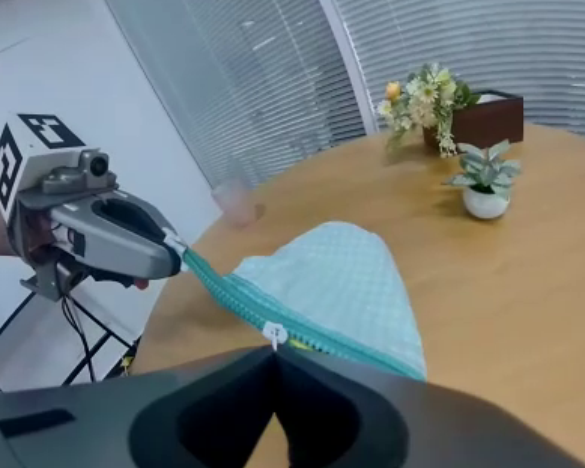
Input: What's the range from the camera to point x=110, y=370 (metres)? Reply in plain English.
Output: Maybe 1.124 m.
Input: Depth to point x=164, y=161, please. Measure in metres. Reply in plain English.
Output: About 1.319 m from the camera.
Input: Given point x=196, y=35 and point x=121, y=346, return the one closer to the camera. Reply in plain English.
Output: Point x=196, y=35 is the nearer one.
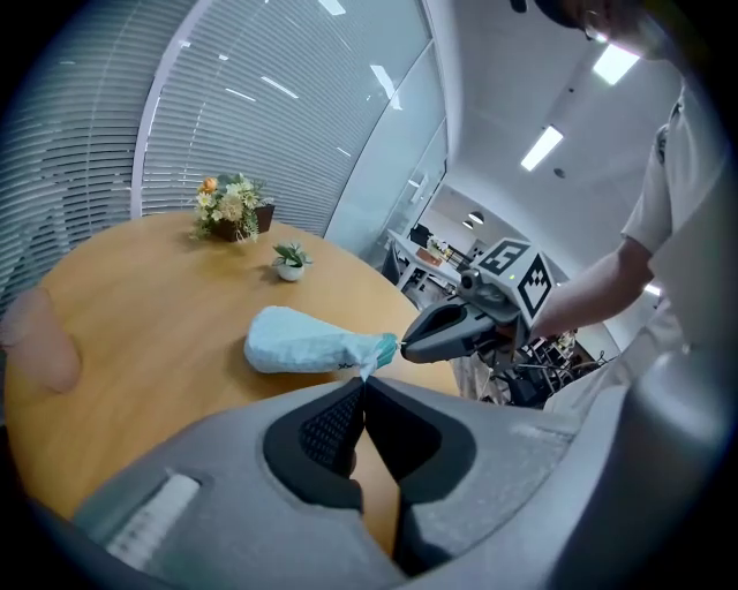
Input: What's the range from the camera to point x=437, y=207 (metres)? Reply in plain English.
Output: Maybe 4.184 m.
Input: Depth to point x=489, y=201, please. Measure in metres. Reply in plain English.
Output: About 3.348 m from the camera.
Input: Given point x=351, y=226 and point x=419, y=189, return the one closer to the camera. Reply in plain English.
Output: Point x=351, y=226 is the nearer one.
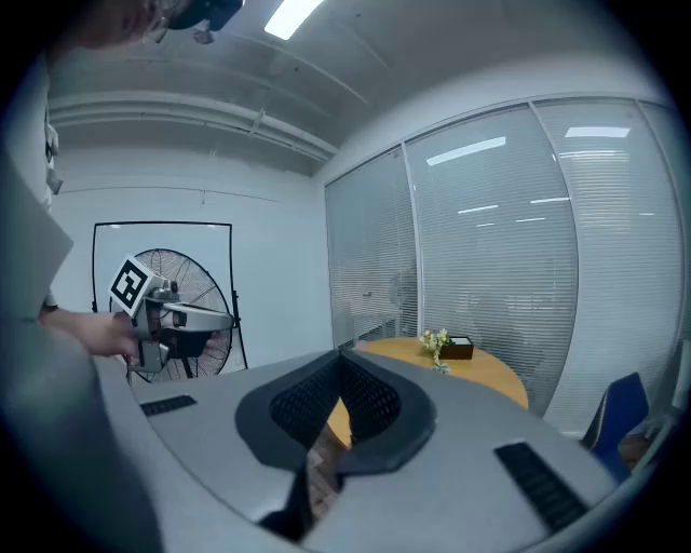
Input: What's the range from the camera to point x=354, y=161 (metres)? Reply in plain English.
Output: Maybe 1.629 m.
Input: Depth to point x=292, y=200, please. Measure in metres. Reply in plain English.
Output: About 1.926 m from the camera.
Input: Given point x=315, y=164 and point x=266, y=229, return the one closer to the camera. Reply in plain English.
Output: Point x=266, y=229 is the nearer one.
